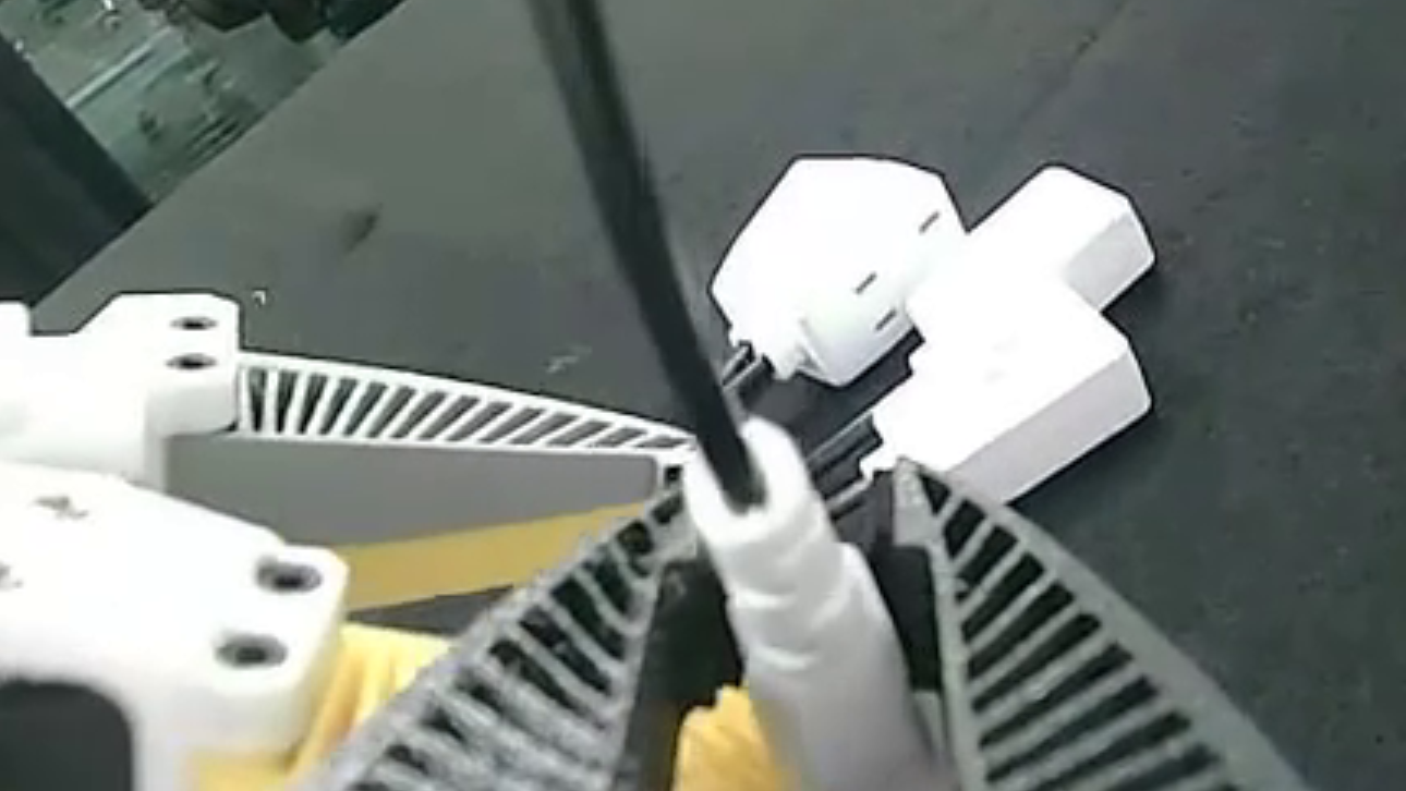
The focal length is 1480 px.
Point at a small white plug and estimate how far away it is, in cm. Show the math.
Location: (828, 688)
Endpoints: (746, 676), (892, 627)
Apparent span = sqrt((892 - 746)^2 + (676 - 627)^2) = 154 px
True span ≈ 1.2 cm
Distance = focal length * true span / apparent span = 1480 * 1.2 / 154 = 11.5 cm
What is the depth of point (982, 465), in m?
0.28
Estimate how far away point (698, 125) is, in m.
0.43
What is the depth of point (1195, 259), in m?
0.30
